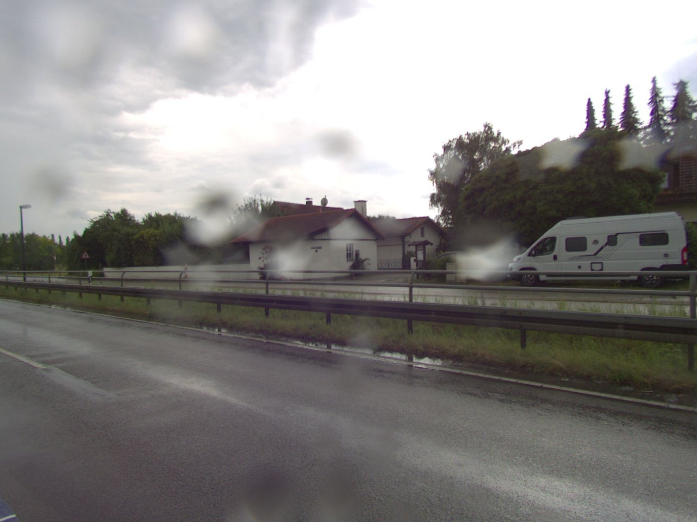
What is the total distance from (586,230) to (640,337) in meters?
12.7

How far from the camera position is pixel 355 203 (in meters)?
51.5

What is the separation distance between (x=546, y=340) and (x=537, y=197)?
14.4m

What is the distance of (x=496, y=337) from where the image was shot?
316 inches

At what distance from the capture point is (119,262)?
37943 millimetres

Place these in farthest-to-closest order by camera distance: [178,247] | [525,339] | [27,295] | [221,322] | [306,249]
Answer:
1. [178,247]
2. [306,249]
3. [27,295]
4. [221,322]
5. [525,339]

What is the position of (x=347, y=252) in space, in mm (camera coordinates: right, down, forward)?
(-133, -575, 31383)

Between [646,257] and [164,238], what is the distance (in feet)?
102

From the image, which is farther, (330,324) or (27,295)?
(27,295)

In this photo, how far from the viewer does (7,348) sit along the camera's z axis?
7.84 meters

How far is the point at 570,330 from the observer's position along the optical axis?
245 inches

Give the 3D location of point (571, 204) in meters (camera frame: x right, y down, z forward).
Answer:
(9.63, -2.39, 19.82)

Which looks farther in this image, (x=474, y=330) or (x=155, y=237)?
(x=155, y=237)

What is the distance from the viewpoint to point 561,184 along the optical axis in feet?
65.6

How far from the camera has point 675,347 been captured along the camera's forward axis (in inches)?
265

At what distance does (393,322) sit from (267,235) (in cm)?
2381

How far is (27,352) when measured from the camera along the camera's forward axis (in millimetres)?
7438

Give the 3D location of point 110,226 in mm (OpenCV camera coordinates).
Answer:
(-25451, -3556, 45796)

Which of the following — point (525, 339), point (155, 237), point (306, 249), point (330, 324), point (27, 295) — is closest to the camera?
point (525, 339)

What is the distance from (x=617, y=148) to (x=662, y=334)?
17097mm

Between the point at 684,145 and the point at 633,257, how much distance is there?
19.0m

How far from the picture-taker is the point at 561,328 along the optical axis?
6.33 meters

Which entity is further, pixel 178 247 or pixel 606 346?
pixel 178 247
